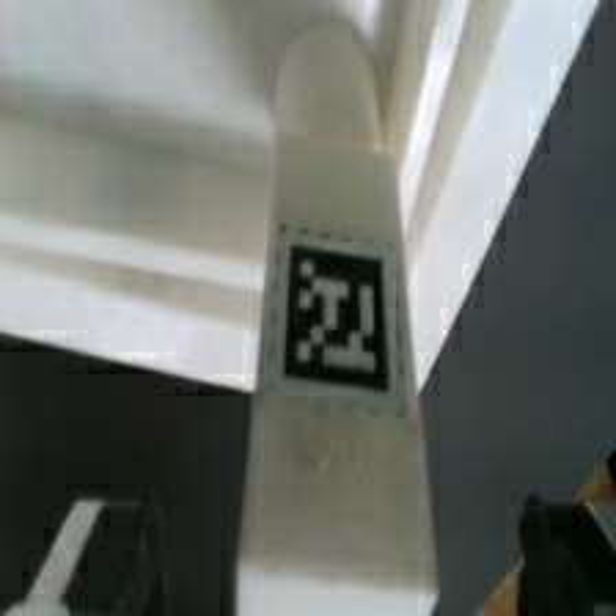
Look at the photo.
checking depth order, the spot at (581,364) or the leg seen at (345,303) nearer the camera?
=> the leg seen at (345,303)
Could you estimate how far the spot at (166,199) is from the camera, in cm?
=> approx. 15 centimetres
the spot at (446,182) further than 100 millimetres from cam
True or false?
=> true
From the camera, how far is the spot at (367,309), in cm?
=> approx. 9 centimetres
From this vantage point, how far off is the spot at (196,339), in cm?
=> approx. 16 centimetres
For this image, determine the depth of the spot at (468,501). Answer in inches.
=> approx. 10 inches
